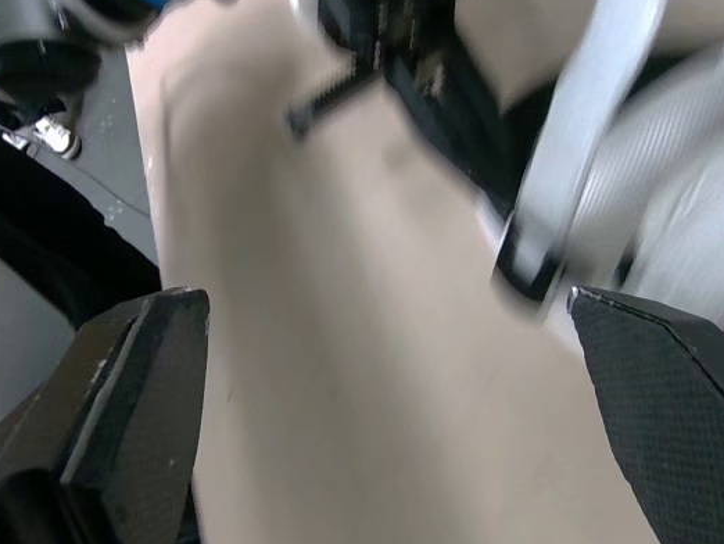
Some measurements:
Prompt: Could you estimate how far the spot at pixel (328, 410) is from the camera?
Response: 0.207 meters

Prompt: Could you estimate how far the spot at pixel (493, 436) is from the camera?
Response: 0.171 meters

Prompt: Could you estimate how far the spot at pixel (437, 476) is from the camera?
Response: 0.176 meters

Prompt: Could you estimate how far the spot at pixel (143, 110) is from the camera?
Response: 0.371 meters

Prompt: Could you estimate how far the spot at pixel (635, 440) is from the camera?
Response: 0.084 meters

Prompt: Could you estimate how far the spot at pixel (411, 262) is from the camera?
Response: 0.211 meters

